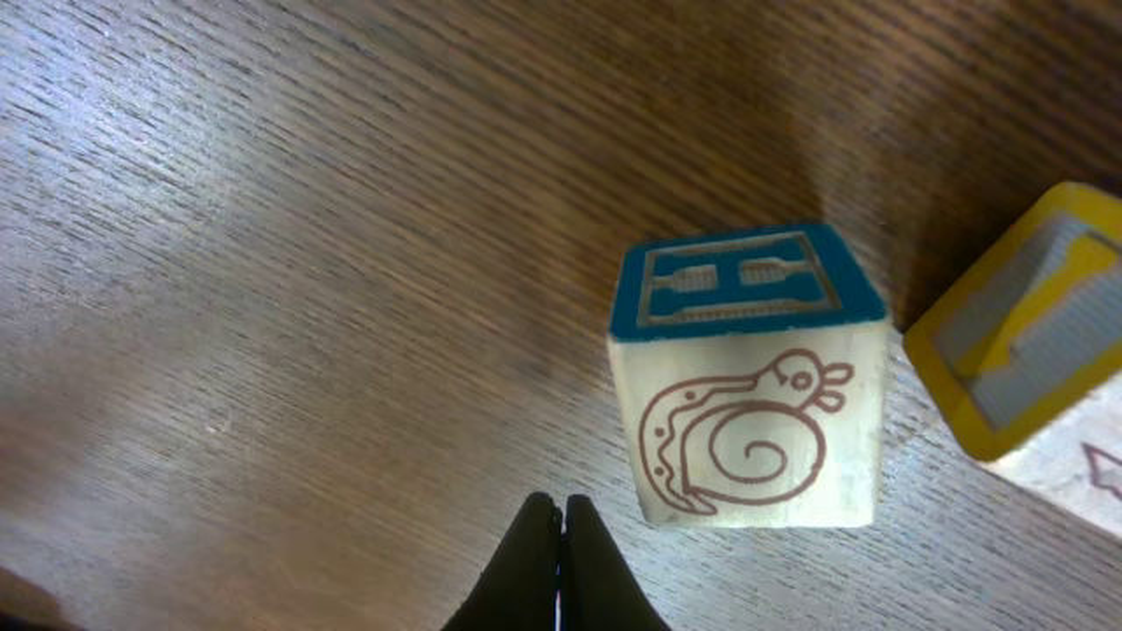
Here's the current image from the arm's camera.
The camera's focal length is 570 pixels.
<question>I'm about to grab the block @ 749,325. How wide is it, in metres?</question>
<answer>0.028 m.</answer>
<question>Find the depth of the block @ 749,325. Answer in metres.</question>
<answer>0.060 m.</answer>
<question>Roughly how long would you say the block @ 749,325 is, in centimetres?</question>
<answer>4.0 cm.</answer>
